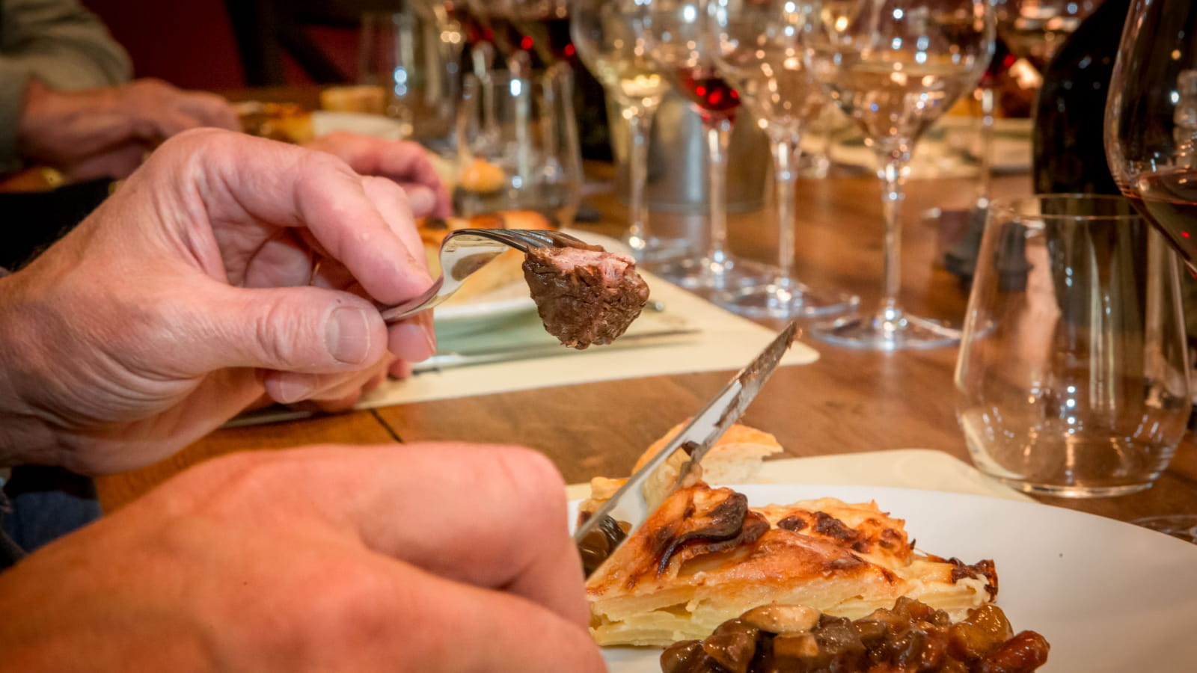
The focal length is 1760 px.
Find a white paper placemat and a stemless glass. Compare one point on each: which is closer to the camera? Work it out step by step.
White paper placemat: at (571, 364), depth ~ 82.2 cm
Stemless glass: at (1073, 350), depth ~ 61.2 cm
Compare the depths: 61.2 < 82.2
Answer: stemless glass
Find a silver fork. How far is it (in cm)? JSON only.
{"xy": [473, 260], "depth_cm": 54.2}
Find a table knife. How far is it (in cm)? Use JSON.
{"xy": [686, 440], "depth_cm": 48.6}
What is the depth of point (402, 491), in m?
0.395
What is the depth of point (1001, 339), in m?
0.624
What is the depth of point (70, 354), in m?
0.625
